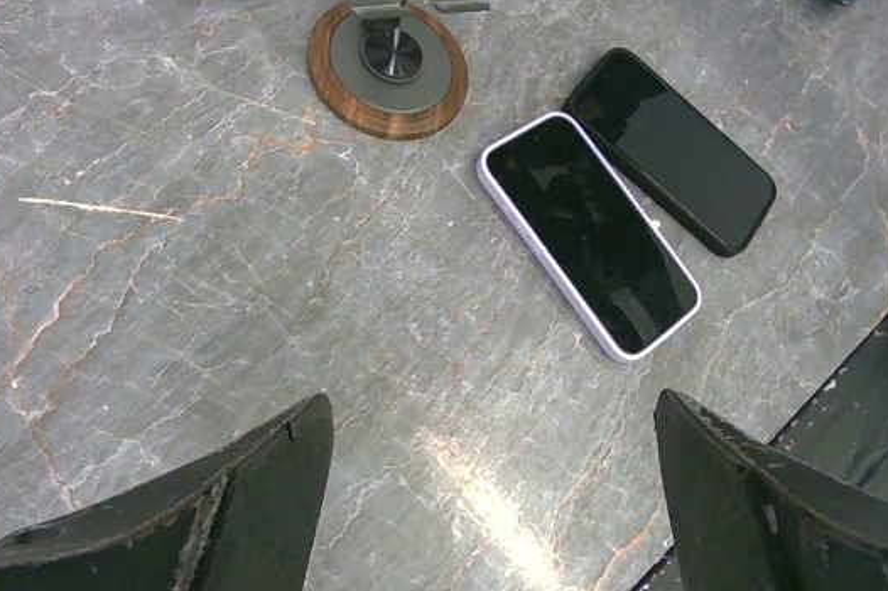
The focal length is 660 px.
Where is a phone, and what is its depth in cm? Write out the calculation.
Position in the image: (552, 184)
Opposite edges: (515, 132), (666, 337)
Size in pixels = √((666 - 515)² + (337 - 132)²) = 255 px
Actual size ≈ 15.0 cm
Depth = focal length × actual size / size in pixels = 660 × 15.0 / 255 = 38.8 cm
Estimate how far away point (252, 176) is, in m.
0.344
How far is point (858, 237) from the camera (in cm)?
48.3
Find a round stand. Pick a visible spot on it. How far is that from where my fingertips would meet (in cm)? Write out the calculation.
Where the fingertips would meet: at (493, 405), depth ≈ 14.9 cm
Round stand: at (395, 80), depth ≈ 37.3 cm
Forward = object depth - fingertip depth = 37.3 - 14.9 = 22.4 cm
Right of the fingertips ≈ -5.8 cm
Down from the fingertips ≈ -15.6 cm
Distance = √(forward² + right² + down²) = √(22.4² + (-5.8)² + (-15.6)²) = 27.9 cm
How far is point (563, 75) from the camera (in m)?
0.431
